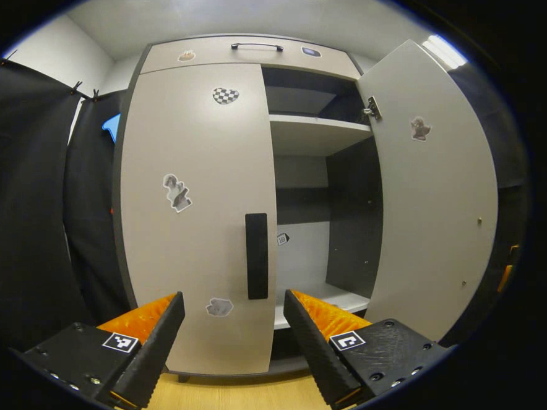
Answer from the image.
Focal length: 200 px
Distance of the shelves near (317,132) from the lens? 37.8 centimeters
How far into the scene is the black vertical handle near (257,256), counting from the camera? 26.8 centimeters
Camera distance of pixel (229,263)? 28.3 centimeters
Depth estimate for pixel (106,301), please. 55.1 centimeters
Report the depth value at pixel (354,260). 48.3 centimeters
